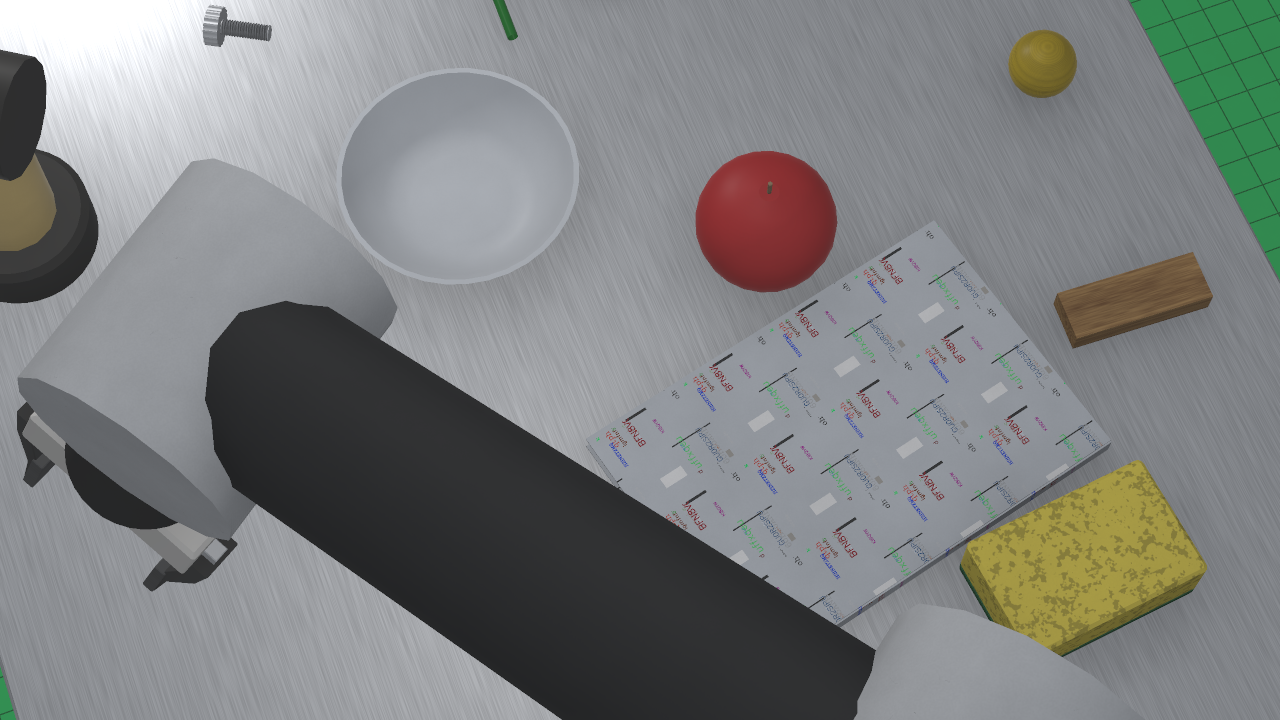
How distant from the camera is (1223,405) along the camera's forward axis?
1.42 meters

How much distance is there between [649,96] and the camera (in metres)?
1.49

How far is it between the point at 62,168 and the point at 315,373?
527mm

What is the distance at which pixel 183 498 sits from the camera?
39.84 inches

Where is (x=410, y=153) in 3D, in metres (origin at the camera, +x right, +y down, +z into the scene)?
(-0.134, -0.120, 1.471)

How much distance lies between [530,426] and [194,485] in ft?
1.47

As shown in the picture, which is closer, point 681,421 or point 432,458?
point 432,458

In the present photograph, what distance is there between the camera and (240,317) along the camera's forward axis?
3.240 feet

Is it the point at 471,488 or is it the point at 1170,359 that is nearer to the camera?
the point at 471,488

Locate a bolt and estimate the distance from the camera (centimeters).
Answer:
(224, 27), 149.4 centimeters

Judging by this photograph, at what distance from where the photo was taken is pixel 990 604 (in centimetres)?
135.1

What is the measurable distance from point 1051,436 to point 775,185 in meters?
0.21

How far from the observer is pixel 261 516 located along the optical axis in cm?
139.0

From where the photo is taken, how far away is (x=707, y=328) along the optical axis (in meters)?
1.44

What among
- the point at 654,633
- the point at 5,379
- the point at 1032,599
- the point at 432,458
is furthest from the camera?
the point at 5,379

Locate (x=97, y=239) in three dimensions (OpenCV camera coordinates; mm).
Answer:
(-311, -69, 1450)

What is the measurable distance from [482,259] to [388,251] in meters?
0.05

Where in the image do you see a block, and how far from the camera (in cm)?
[1132, 300], 142.7 cm

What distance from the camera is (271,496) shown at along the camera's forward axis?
3.178 feet
